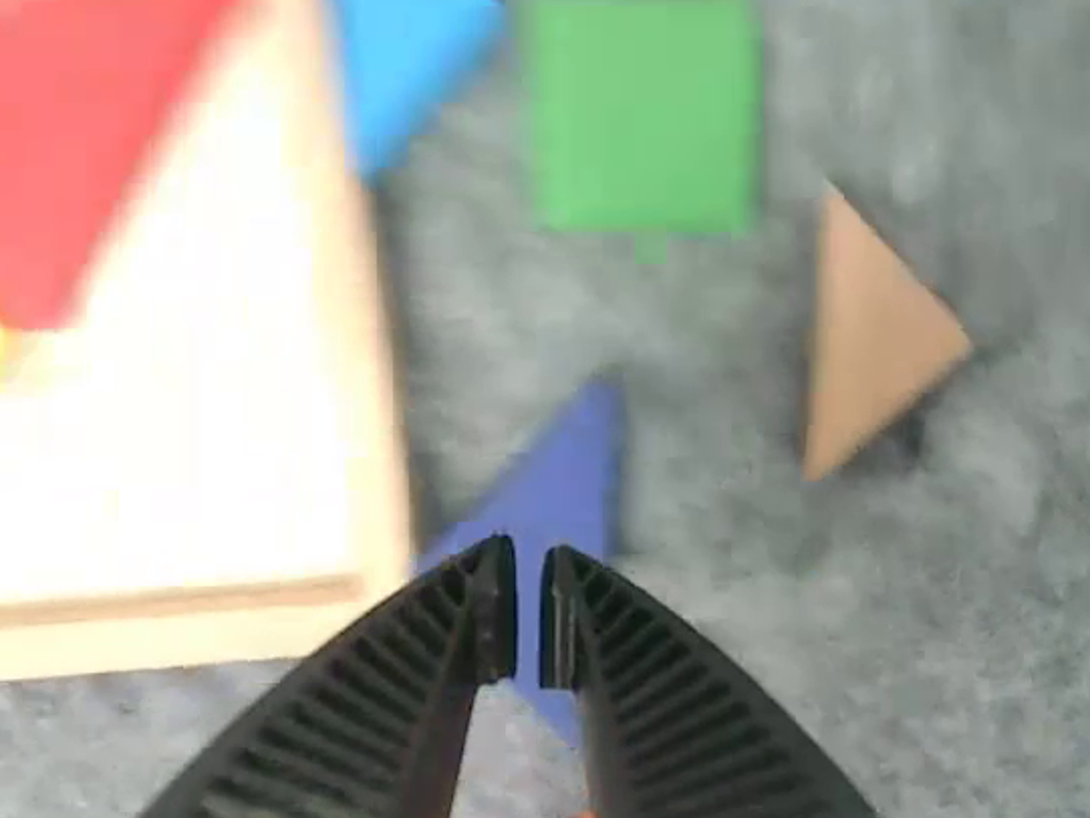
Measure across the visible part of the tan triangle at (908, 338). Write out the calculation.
True size: about 2.5 cm
Endpoints: (815, 332), (970, 343)
Size in pixels = sqrt((970 - 815)^2 + (343 - 332)^2) = 155 px
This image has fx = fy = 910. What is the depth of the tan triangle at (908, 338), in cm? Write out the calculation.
Distance from the camera = focal length * true size / size in pixels = 910 * 2.5 / 155 = 14.7 cm
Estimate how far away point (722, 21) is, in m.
0.142
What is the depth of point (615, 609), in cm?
11.2
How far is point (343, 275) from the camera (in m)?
0.148
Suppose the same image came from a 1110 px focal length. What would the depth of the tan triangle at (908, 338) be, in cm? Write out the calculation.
Distance from the camera = focal length * true size / size in pixels = 1110 * 2.5 / 155 = 17.9 cm
